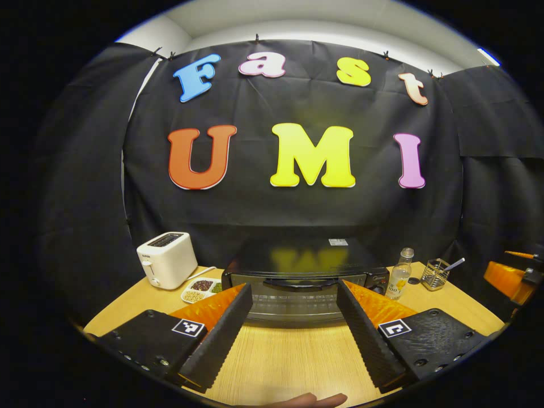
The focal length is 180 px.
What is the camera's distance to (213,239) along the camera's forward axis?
68.7 centimetres

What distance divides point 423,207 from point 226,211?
0.845 meters

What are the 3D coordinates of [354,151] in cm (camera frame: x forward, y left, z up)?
(63.4, -31.9, 24.2)

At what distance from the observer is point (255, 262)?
13.47 inches

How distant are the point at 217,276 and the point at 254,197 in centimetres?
35.4

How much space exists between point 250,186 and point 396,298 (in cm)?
64.2

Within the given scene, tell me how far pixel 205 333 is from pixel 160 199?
2.520 ft

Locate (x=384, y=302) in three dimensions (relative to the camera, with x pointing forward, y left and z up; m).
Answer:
(0.084, -0.071, -0.074)

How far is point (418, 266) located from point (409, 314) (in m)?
0.688

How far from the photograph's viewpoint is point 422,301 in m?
0.303

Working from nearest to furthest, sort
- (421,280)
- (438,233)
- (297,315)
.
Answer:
1. (297,315)
2. (421,280)
3. (438,233)

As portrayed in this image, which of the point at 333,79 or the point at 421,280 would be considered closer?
the point at 421,280

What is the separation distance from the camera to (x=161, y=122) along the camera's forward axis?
2.111 feet

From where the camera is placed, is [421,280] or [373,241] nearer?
[421,280]

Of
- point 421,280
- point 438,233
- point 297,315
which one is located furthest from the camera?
point 438,233

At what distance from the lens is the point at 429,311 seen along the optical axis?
50mm

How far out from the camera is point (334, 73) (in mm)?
624

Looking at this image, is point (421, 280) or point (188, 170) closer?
point (421, 280)

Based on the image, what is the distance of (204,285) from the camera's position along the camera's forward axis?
479 mm

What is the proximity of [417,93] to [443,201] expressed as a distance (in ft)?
2.172

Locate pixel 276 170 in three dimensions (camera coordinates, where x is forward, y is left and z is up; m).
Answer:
(0.661, -0.016, 0.139)

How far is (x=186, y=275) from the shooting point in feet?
1.700

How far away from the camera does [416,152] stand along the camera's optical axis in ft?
1.901
